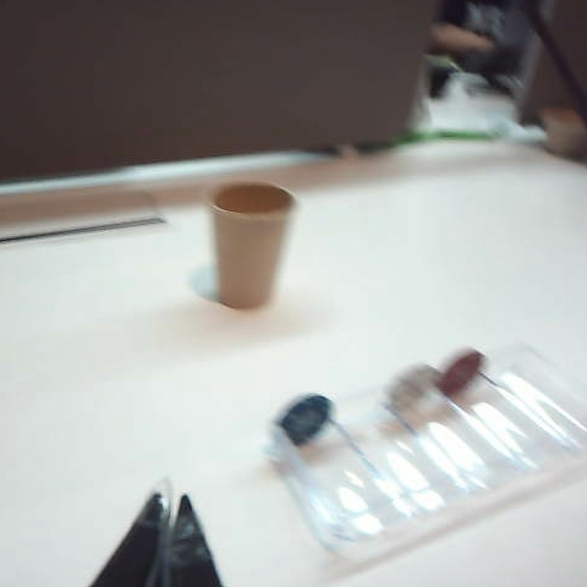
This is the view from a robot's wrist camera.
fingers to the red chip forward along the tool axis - 24 cm
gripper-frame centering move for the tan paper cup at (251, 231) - 3 cm to the right and 8 cm down
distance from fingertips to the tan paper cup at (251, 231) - 34 cm
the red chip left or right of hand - right
